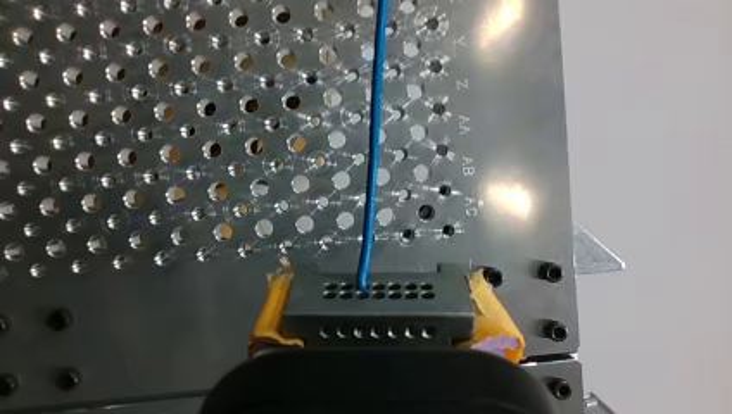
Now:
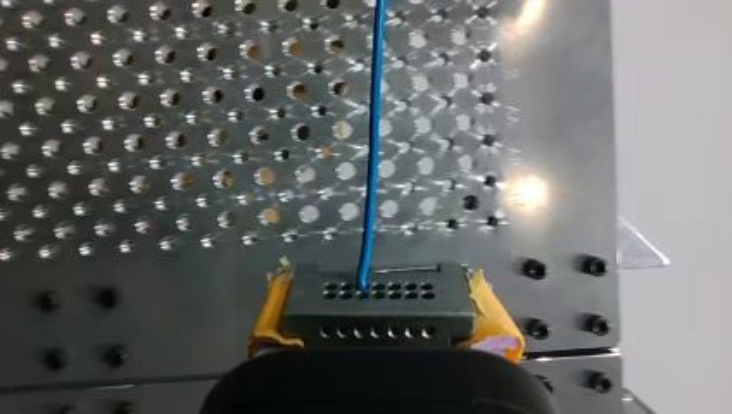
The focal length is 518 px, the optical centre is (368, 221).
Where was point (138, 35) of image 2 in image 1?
[85, 51]
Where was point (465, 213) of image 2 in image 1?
[421, 223]
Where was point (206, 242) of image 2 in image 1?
[159, 259]
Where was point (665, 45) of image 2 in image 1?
[614, 53]
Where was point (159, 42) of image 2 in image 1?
[106, 58]
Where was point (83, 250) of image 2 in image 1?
[33, 272]
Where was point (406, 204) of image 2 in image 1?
[362, 215]
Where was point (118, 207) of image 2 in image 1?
[69, 227]
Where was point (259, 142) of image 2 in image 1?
[212, 157]
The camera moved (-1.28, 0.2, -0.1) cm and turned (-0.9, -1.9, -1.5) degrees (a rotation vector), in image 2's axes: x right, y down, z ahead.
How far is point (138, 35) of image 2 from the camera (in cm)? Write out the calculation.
Same point in image 1: (85, 51)
Lens distortion: small
Without the rotation = (85, 51) rotated by (0.9, 1.9, 1.5) degrees = (110, 38)
Shift in x = 110 − 138 = -28 px
Pixels from centre = 110 − 368 = -258 px
Depth = (focal length × move right − pixels from centre × move ahead) / shift = (518 × (-1.28) − (-258) × (-0.1)) / (-28) = (-663.04 − 25.8) / (-28) = -688.84 / (-28) = 24.6 cm
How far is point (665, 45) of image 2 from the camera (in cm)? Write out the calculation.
Same point in image 1: (614, 53)
Lens distortion: small
Without the rotation = (614, 53) rotated by (0.9, 1.9, 1.5) degrees = (641, 48)
Shift in x = 641 − 665 = -24 px
Pixels from centre = 641 − 368 = 273 px
Depth = (focal length × move right − pixels from centre × move ahead) / shift = (518 × (-1.28) − 273 × (-0.1)) / (-24) = (-663.04 − (-27.3)) / (-24) = -635.74 / (-24) = 26.5 cm
